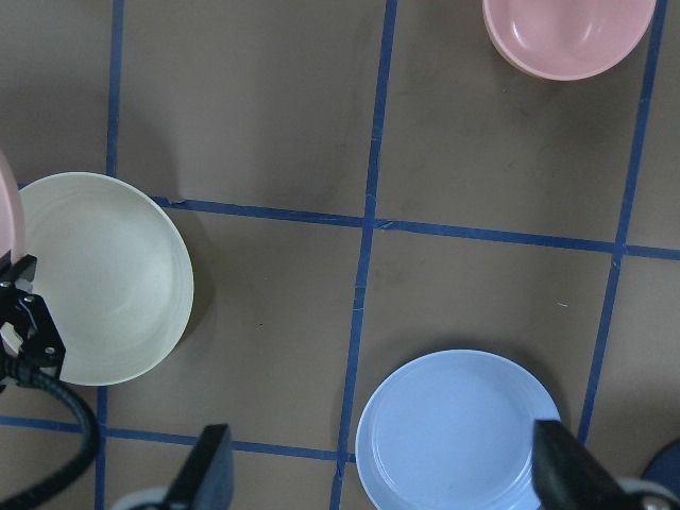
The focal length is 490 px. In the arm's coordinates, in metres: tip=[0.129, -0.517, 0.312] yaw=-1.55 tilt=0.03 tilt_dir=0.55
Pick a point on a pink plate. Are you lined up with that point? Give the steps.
Pink plate: at (558, 39)
Spot straight below the gripper: (360, 287)
Error right in the image ≈ 0.177 m
Error up in the image ≈ 0.219 m
Image right, in the arm's axes = (cos(yaw), sin(yaw)) = (cos(-1.55), sin(-1.55)) = (0.021, -1.000)
Image up, in the arm's axes = (-sin(yaw), cos(yaw)) = (1.000, 0.021)
Move = error right × image right + error up × image up = 0.177 × (0.021, -1.000) + 0.219 × (1.000, 0.021) = (0.223, -0.172) m
New position = tip + move = (0.129, -0.517) + (0.223, -0.172) = (0.352, -0.689) m
Length of the move = √(0.223² + (-0.172)²) = 0.282 m
Lined up (within 0.02 m)? 0.282 ≥ 0.02, so no
